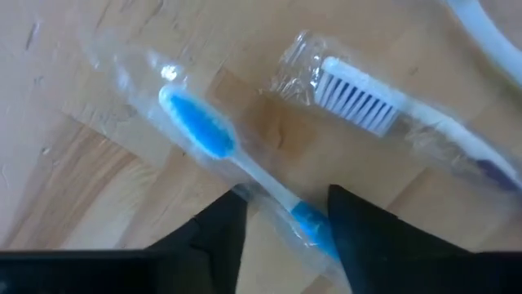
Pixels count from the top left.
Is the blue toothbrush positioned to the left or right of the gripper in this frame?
Left
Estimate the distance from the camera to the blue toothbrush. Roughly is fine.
Roughly 9 cm
